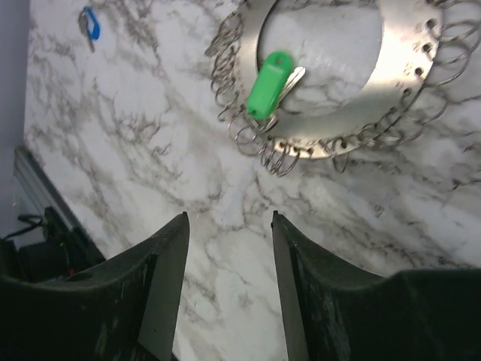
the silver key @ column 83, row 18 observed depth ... 37.5 centimetres
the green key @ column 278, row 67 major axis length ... 4.8 centimetres
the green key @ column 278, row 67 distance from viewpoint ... 20.1 centimetres
